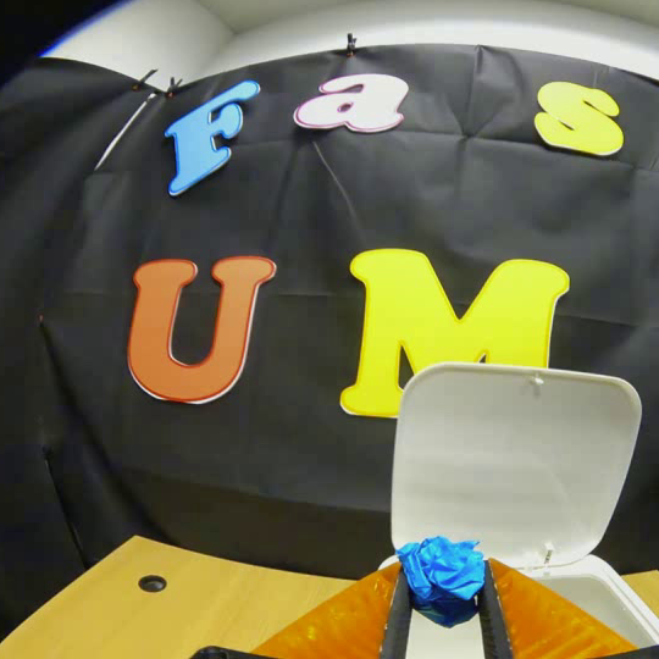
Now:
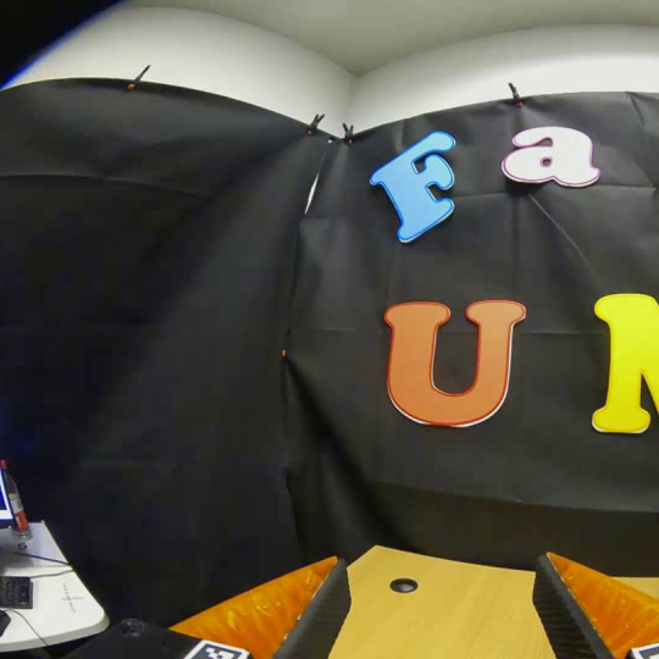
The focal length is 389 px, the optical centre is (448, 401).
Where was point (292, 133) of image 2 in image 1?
[115, 89]
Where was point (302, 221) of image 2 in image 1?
[88, 177]
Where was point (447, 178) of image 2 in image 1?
[235, 126]
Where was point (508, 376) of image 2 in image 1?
[247, 344]
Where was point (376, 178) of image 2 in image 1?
[171, 130]
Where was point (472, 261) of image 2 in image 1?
[235, 214]
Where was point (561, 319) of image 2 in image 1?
[315, 278]
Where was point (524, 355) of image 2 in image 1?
[269, 321]
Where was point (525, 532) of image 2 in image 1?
[272, 529]
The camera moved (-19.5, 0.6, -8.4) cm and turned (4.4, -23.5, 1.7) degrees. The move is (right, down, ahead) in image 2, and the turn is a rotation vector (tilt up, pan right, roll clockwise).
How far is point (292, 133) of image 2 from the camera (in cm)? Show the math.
In image 1: (115, 89)
Lens distortion: too large to triangulate
Depth by eye: about 73.0 cm
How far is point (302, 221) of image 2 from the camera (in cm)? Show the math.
In image 1: (88, 177)
Lens distortion: too large to triangulate
Depth by eye: about 82.3 cm
